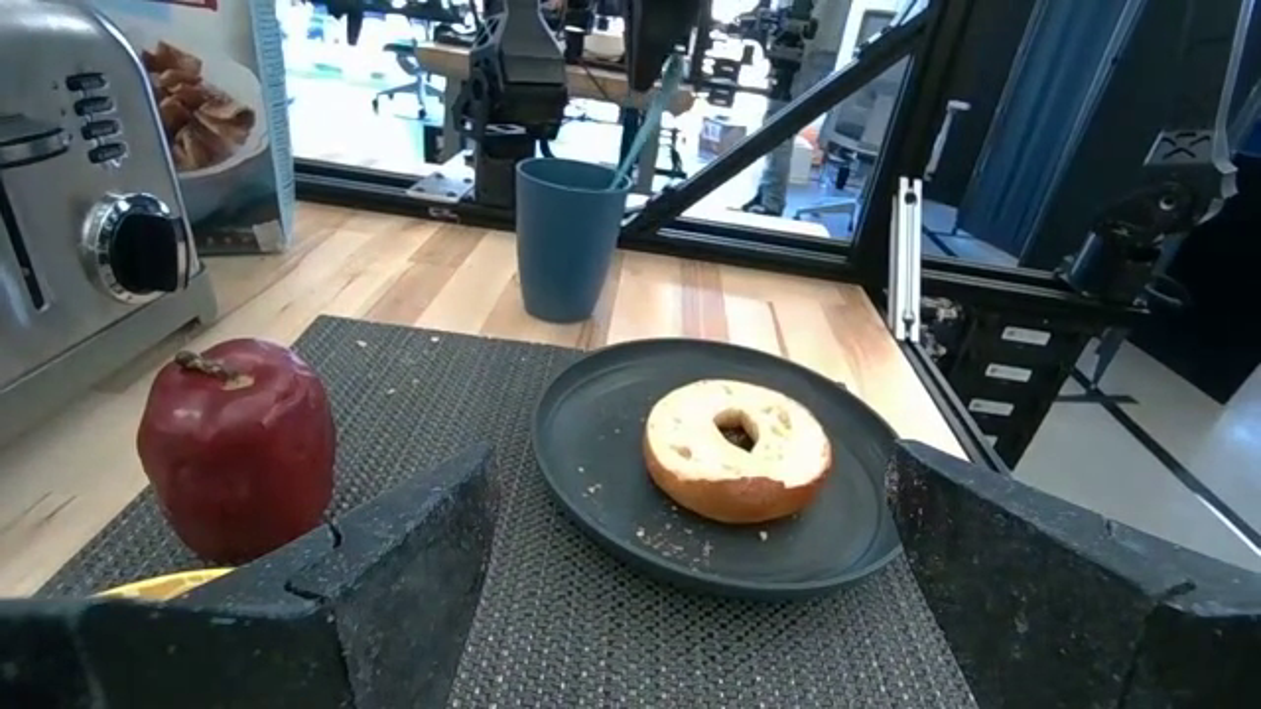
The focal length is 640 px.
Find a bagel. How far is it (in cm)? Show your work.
Location: (755, 451)
Endpoints: (645, 451), (830, 451)
Size in the image = 830 − 645 = 185 px
True size ≈ 9.5 cm
Distance = focal length × true size / size in the image = 640 × 9.5 / 185 = 32.9 cm
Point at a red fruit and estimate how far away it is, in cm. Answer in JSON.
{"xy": [239, 436], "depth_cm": 21.3}
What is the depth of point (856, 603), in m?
0.277
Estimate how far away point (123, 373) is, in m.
0.341
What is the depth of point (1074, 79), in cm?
297.3
